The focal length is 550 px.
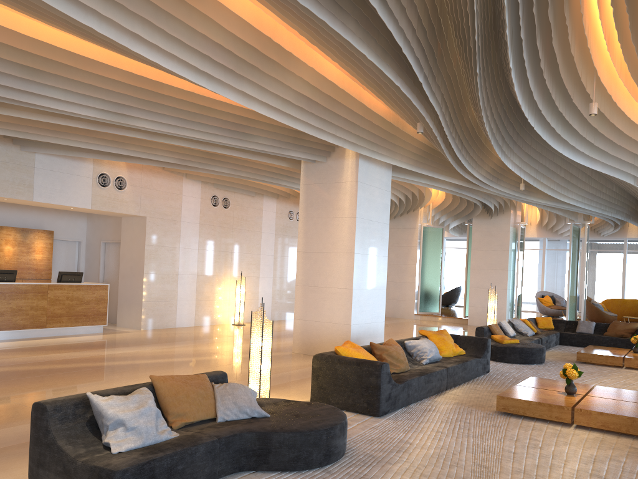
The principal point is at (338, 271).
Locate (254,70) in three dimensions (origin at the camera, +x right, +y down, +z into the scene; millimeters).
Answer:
(-962, -2305, 6355)

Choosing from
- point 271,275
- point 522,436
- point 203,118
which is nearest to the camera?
point 522,436

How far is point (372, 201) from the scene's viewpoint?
33.1 feet

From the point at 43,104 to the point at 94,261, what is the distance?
7463 millimetres

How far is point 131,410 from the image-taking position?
12.1ft

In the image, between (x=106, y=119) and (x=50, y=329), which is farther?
(x=50, y=329)

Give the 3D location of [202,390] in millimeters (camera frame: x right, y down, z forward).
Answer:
(-1076, 948, 4393)

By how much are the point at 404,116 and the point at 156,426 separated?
5861 millimetres

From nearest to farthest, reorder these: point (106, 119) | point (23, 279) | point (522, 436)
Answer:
1. point (522, 436)
2. point (106, 119)
3. point (23, 279)

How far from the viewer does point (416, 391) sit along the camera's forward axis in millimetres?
6500

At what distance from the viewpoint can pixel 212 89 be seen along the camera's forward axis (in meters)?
6.25

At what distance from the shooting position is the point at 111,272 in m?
13.8

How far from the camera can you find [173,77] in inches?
292

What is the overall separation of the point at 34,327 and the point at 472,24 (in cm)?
959

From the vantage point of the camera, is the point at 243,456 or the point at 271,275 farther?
the point at 271,275

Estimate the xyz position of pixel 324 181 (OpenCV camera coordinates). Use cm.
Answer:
(-24, -163, 999)

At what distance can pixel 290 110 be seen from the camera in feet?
24.0

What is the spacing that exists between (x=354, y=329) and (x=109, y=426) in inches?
251

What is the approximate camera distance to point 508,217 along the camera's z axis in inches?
698

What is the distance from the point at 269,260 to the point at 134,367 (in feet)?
28.1

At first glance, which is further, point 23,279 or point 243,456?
point 23,279

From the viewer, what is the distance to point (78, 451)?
3457 millimetres

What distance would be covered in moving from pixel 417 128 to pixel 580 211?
31.0ft
